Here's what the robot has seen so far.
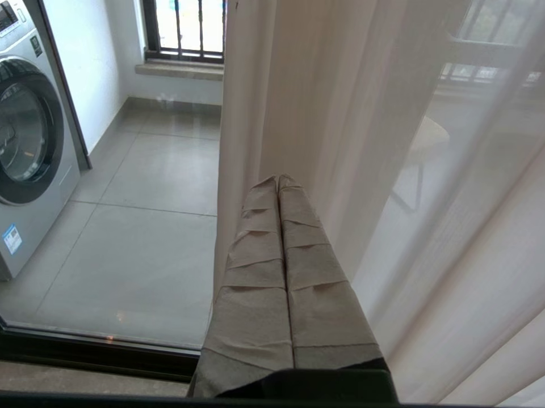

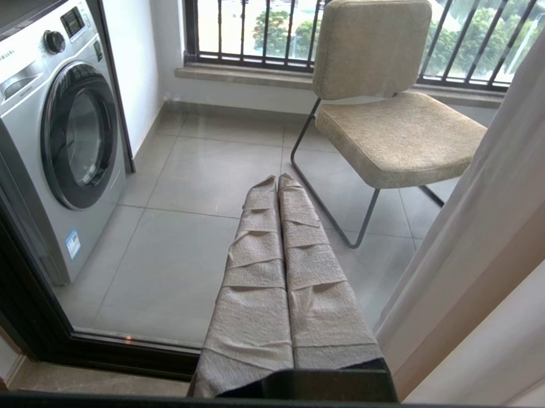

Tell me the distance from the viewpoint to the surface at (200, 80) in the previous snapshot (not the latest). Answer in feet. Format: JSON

{"answer_ft": 6.2}

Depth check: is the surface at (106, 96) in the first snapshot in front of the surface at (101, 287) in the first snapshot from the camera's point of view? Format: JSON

{"answer": false}

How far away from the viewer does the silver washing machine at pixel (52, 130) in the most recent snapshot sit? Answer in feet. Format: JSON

{"answer_ft": 3.0}

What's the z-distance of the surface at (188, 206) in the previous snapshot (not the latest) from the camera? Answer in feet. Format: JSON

{"answer_ft": 4.9}

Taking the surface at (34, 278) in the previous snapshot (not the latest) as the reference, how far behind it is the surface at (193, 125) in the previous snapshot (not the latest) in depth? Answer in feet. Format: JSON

{"answer_ft": 2.2}

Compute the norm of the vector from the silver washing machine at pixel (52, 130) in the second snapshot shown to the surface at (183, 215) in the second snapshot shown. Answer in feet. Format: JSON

{"answer_ft": 2.1}

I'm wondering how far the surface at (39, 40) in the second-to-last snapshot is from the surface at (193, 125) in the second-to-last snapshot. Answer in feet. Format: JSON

{"answer_ft": 2.7}

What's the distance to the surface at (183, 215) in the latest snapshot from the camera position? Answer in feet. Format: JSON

{"answer_ft": 4.8}

